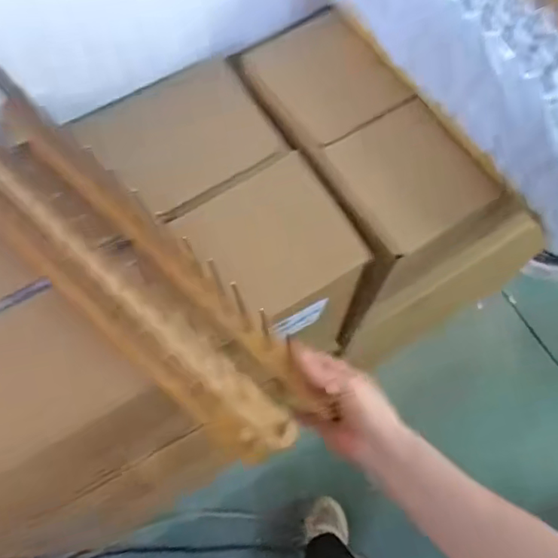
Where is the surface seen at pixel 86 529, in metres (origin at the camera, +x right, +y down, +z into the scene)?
(-0.303, 0.399, 0.806)

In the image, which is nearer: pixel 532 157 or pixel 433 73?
pixel 532 157

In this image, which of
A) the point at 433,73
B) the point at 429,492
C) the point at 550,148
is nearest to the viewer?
the point at 429,492

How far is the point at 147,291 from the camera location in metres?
0.55

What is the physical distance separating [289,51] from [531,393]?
1196 mm

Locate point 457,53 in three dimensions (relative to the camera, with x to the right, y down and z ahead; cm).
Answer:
(17.7, -21.6, 56.5)

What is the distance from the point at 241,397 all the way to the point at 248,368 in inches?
1.21

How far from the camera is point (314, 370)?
49.4 centimetres

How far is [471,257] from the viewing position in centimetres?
91.1

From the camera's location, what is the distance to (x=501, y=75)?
53.4cm

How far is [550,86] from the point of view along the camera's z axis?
521mm

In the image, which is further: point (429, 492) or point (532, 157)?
point (532, 157)

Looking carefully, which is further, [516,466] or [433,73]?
[516,466]

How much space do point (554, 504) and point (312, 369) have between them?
1295 millimetres

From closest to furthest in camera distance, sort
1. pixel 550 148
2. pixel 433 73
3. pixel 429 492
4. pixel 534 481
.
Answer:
1. pixel 429 492
2. pixel 550 148
3. pixel 433 73
4. pixel 534 481

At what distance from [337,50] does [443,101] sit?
143mm

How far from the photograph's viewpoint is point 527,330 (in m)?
1.45

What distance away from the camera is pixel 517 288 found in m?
1.46

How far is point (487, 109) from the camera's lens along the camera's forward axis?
55.5 centimetres

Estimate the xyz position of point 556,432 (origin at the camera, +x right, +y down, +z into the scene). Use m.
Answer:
(0.757, 0.424, 1.407)

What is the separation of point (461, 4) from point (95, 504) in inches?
32.26

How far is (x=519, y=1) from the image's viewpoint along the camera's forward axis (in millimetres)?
545

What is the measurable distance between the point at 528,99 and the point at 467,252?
1.331ft
